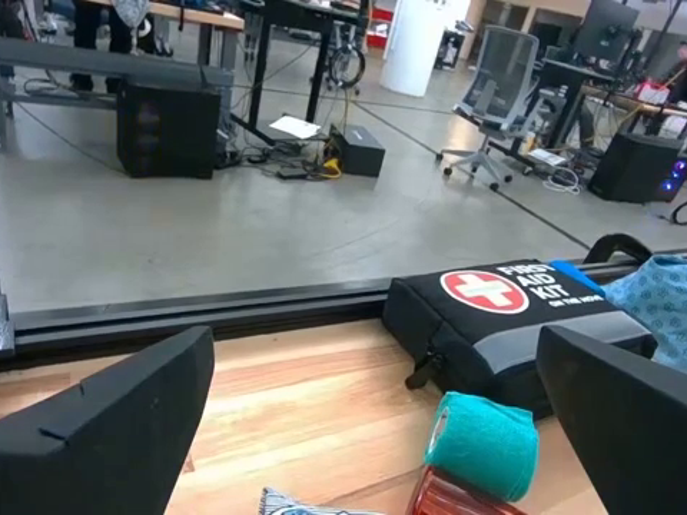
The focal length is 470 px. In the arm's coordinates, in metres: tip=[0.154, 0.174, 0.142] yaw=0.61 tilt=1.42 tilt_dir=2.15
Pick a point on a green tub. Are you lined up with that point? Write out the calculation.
Green tub: pixel (484, 444)
Going straight down, the gripper lands: below the picture
Offset right in the picture ≈ 0.096 m
Offset up in the picture ≈ 0.085 m
Picture right, in the arm's axes = (cos(yaw), sin(yaw)) = (cos(0.61), sin(0.61)) = (0.820, 0.573)
Picture up, in the arm's axes = (-sin(yaw), cos(yaw)) = (-0.573, 0.820)
Move = offset right × picture right + offset up × picture up = 0.096 × (0.820, 0.573) + 0.085 × (-0.573, 0.820) = (0.030, 0.125) m
Target = tip + move = (0.154, 0.174) + (0.030, 0.125) = (0.184, 0.299) m
Length of the move = √(0.030² + 0.125²) = 0.129 m
Lined up (within 0.02 m)? 0.129 ≥ 0.02, so no
